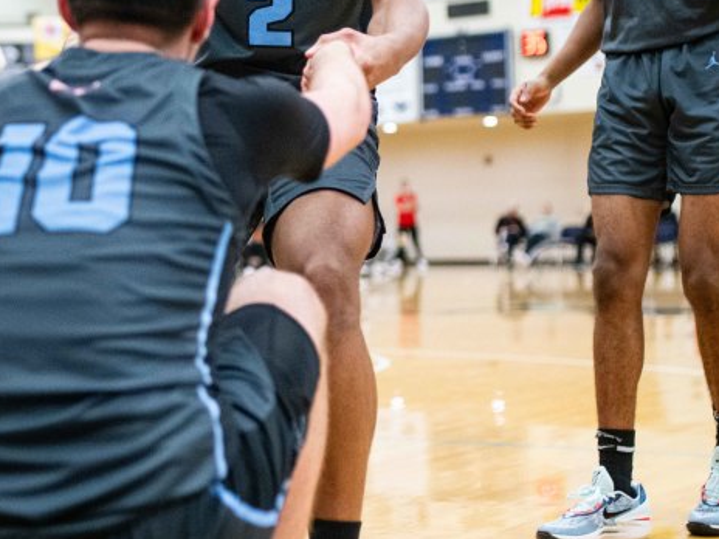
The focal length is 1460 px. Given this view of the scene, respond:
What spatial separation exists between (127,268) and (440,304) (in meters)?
13.2

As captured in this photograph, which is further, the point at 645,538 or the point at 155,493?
the point at 645,538

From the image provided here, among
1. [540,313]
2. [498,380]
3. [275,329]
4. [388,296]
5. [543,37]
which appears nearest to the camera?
[275,329]

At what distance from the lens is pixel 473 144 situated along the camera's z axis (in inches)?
993

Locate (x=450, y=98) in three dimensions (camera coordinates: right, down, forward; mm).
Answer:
(1457, -2789, 24003)

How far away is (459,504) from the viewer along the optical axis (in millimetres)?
4218

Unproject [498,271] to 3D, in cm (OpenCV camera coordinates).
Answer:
(208, 1, 2292)

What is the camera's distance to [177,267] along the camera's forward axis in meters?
1.76

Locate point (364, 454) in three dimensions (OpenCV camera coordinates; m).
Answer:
(0.01, 0.35, 2.84)

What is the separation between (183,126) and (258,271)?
0.37 metres

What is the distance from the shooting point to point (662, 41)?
4059 millimetres

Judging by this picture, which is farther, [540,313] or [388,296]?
[388,296]

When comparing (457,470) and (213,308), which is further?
(457,470)

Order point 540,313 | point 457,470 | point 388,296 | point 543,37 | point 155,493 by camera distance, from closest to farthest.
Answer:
point 155,493, point 457,470, point 540,313, point 388,296, point 543,37

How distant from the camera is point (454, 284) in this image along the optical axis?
19.3 m

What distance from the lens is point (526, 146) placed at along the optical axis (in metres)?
24.9

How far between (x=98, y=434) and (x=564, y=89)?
2192cm

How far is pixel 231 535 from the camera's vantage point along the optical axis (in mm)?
1764

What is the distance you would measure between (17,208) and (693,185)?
2.58 meters

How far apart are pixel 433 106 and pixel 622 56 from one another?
20.2 metres

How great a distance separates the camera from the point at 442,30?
23940 millimetres

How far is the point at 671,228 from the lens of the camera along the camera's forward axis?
21.7 metres

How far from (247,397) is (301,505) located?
32 cm
